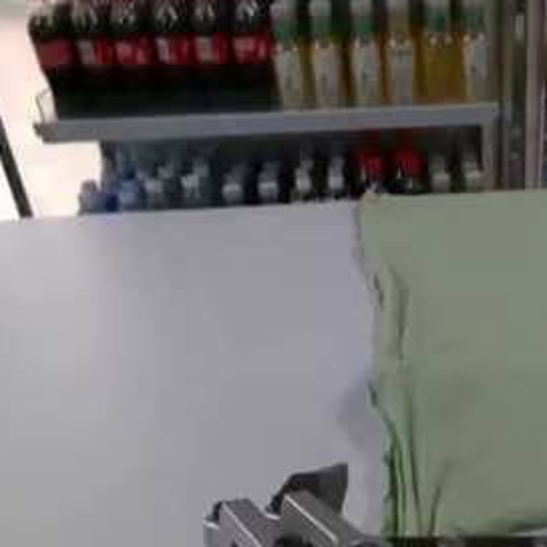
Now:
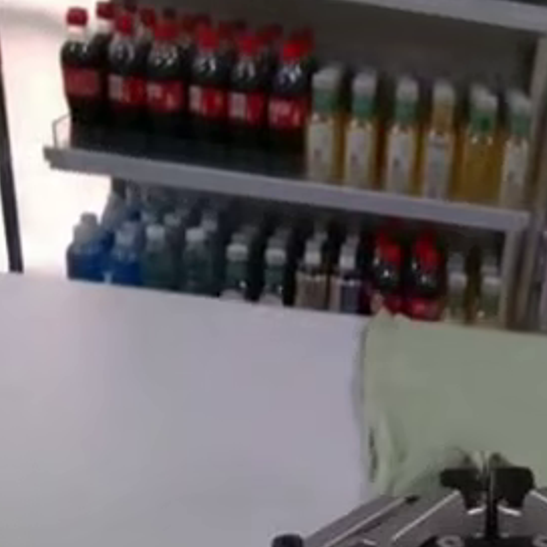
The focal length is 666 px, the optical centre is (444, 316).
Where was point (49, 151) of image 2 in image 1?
[39, 127]
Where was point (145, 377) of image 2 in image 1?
[184, 270]
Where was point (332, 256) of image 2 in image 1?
[321, 179]
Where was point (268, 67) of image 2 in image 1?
[225, 6]
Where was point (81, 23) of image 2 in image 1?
out of view
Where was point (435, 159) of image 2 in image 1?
[399, 67]
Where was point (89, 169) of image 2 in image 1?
[79, 138]
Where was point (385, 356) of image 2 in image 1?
[377, 226]
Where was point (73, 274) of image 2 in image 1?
hidden
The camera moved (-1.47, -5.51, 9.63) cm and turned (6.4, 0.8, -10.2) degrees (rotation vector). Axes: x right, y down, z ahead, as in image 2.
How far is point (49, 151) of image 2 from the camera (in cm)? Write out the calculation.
Match in image 1: (39, 127)
Lens distortion: small
Corrected for the turn = (39, 127) rotated by (-6.4, -0.8, 10.2) degrees = (71, 136)
Parallax in x = 71 − 49 = 22 px
Pixels from centre = 71 − 444 = -373 px
Depth = (focal length × move right − pixels from centre × move ahead) ÷ parallax = (666 × (-1.47) − (-373) × 9.63) ÷ 22 = (-979.02 − (-3591.99)) ÷ 22 = 2612.97 ÷ 22 = 118.8 cm
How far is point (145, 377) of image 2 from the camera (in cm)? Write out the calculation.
Match in image 1: (184, 270)
Lens distortion: small
Corrected for the turn = (184, 270) rotated by (-6.4, -0.8, 10.2) degrees = (180, 298)
Parallax in y = 298 − 377 = -79 px
Pixels from centre = 298 − 316 = -18 px
Depth = (focal length × move down − pixels from centre × move ahead) ÷ parallax = (666 × (-5.51) − (-18) × 9.63) ÷ (-79) = (-3669.66 − (-173.34)) ÷ (-79) = -3496.32 ÷ (-79) = 44.3 cm
